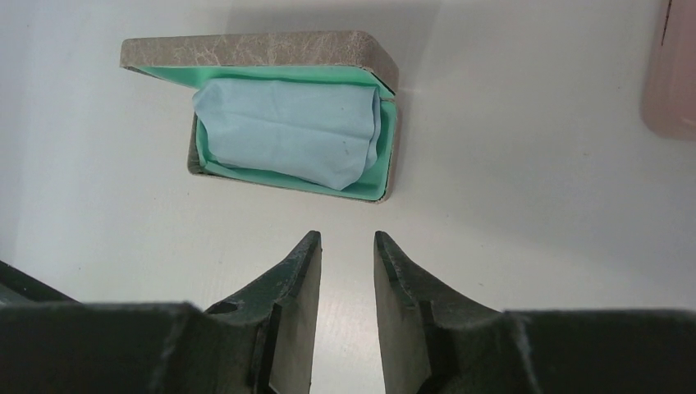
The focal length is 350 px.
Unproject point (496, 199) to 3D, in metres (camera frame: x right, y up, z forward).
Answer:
(0.088, -0.002, 0.212)

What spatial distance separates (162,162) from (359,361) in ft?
0.76

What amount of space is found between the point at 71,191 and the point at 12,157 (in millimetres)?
100

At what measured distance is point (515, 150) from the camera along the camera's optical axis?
0.21m

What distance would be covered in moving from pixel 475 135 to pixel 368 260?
106 mm

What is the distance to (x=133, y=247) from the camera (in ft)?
1.03

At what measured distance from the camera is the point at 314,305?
0.12m

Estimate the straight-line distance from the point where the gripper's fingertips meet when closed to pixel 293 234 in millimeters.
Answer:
117

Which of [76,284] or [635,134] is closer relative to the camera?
[635,134]

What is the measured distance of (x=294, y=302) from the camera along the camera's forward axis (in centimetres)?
7.6

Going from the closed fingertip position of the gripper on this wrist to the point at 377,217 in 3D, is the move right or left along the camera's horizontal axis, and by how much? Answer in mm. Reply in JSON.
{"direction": "right", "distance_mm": 20}

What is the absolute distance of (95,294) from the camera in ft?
1.08

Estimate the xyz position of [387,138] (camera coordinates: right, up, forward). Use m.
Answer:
(0.023, 0.038, 0.226)

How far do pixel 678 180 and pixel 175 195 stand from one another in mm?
341

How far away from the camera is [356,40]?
155 mm

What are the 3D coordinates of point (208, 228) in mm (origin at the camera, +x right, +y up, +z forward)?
(-117, -25, 286)

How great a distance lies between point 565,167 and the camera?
200 millimetres

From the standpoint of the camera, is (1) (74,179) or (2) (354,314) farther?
(1) (74,179)

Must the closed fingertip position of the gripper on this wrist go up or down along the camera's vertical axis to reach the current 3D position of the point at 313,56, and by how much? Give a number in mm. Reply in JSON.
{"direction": "up", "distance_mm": 82}

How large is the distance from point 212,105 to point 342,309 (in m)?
0.18

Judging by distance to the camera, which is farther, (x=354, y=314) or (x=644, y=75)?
(x=354, y=314)

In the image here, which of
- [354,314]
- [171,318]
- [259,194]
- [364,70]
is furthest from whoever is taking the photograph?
[259,194]

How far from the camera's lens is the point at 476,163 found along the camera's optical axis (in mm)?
216

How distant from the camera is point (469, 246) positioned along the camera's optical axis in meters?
0.22

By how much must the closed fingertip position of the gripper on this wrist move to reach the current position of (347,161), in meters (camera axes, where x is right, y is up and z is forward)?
(-0.001, 0.041, 0.090)

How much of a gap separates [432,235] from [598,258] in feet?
0.30

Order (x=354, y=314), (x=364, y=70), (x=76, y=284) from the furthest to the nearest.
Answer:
1. (x=76, y=284)
2. (x=354, y=314)
3. (x=364, y=70)
